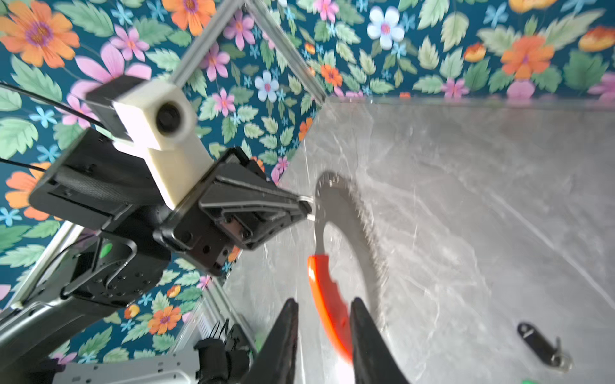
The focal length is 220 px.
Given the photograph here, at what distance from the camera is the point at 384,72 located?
0.59 metres

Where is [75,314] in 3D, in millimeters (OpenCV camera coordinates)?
(-232, 113, 203)

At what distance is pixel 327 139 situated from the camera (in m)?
0.71

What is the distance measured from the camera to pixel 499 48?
1.311ft

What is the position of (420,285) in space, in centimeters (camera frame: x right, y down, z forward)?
(18.0, 17.4, 39.8)

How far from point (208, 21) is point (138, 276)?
0.62 meters

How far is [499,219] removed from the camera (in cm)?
37.3

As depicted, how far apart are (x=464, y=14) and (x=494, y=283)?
0.43 metres

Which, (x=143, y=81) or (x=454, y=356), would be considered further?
(x=454, y=356)

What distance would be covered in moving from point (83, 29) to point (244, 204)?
588 mm

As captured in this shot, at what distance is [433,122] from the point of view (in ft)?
1.71

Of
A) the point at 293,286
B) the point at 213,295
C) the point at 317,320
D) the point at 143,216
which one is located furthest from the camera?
the point at 213,295

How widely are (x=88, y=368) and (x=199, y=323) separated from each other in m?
0.38

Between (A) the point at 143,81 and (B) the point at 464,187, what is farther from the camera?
(B) the point at 464,187

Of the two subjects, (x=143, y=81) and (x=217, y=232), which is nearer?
(x=143, y=81)

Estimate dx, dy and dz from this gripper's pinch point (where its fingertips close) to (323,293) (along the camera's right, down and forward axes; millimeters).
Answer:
(2, 12, 37)

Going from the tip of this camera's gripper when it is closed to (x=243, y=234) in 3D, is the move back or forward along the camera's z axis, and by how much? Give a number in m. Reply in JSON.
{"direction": "forward", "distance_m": 0.098}

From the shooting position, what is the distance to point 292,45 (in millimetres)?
703

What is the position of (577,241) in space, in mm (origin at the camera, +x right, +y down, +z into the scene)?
(369, 78, 311)

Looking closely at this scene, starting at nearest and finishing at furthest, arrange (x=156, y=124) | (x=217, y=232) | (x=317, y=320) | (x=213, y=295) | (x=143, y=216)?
(x=156, y=124), (x=217, y=232), (x=143, y=216), (x=317, y=320), (x=213, y=295)

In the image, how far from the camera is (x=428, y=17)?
1.380ft

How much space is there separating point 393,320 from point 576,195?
0.35 metres

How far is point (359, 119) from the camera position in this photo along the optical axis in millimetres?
670

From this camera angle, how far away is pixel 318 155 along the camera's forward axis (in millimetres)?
705

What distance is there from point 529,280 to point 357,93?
61.9 centimetres

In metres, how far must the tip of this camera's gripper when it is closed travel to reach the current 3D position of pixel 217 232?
0.13

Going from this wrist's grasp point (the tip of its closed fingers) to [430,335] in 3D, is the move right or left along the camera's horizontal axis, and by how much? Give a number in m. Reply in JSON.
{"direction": "right", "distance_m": 0.181}
